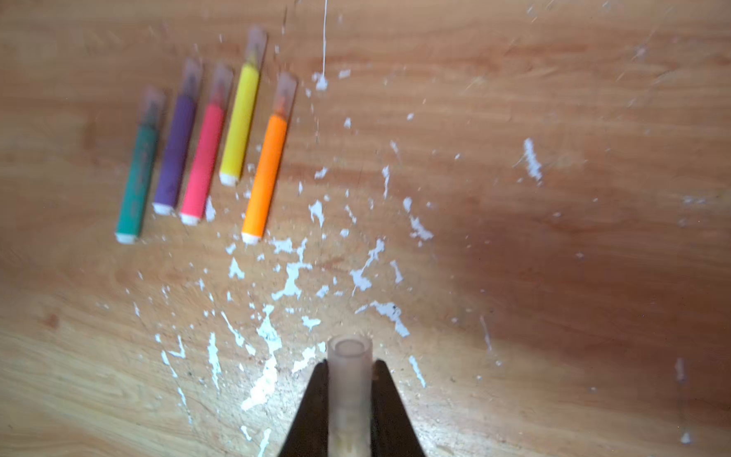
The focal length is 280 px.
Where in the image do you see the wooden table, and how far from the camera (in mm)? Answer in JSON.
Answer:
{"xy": [564, 278], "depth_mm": 187}

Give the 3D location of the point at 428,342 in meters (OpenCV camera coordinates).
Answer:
(0.042, 0.071, 0.193)

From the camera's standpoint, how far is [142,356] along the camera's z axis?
0.22m

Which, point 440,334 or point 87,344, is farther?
point 87,344

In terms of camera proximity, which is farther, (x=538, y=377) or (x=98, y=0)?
(x=98, y=0)

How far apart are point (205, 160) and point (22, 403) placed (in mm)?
254

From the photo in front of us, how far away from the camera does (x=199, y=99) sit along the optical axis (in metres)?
0.25

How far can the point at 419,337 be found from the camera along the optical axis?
194 millimetres

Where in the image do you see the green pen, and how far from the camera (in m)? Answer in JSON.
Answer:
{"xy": [137, 178], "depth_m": 0.234}

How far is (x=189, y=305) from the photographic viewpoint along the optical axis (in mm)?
221

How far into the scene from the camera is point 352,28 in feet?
0.78

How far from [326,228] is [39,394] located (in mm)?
284

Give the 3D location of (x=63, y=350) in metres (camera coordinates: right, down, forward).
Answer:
(-0.264, 0.100, 0.232)

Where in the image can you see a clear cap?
[348,363]

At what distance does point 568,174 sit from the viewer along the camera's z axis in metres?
0.20

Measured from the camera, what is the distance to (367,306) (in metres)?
0.20

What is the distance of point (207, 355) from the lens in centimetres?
21.3

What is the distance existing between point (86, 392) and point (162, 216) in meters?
0.15

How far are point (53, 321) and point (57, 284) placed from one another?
3.1cm

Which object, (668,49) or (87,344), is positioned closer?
(668,49)
